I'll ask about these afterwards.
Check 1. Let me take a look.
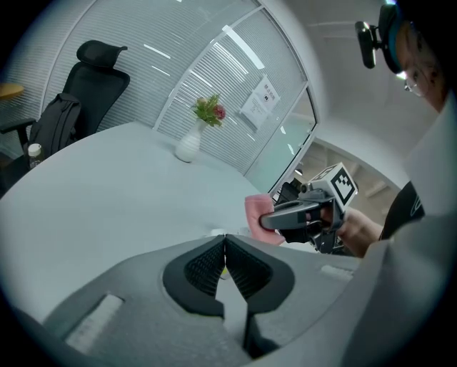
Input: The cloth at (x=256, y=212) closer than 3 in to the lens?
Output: nope
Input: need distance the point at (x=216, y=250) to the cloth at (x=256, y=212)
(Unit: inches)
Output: 5
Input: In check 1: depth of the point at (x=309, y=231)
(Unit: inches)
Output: 7
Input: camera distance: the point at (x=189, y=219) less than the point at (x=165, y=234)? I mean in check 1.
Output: nope
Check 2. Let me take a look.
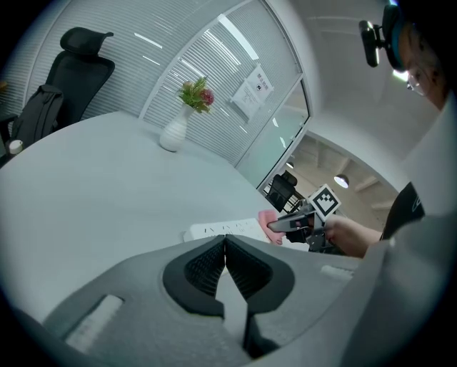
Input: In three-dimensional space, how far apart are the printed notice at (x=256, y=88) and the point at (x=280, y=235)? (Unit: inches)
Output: 49
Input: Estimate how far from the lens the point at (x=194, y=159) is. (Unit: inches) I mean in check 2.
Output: 21
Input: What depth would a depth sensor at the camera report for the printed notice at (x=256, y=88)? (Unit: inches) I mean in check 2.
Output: 34
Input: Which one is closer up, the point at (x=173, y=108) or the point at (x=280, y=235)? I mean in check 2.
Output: point at (x=280, y=235)
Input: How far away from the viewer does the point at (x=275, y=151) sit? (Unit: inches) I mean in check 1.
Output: 64
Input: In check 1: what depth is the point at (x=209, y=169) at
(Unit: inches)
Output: 24
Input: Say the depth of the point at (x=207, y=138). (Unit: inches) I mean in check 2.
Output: 38
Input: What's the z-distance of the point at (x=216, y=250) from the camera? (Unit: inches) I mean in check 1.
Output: 3
